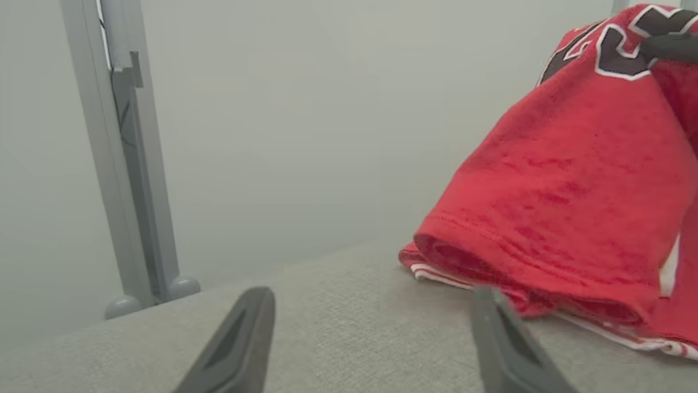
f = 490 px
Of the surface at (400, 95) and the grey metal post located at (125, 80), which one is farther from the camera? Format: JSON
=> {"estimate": "surface at (400, 95)"}
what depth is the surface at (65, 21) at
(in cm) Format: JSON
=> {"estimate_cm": 44.5}
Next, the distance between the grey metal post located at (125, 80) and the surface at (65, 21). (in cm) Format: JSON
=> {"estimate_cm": 6.9}
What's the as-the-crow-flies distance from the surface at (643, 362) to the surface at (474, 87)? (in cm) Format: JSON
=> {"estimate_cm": 60.7}
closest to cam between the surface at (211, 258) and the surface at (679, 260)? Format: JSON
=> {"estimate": "surface at (679, 260)"}
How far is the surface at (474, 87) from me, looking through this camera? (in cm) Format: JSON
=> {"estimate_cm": 78.7}
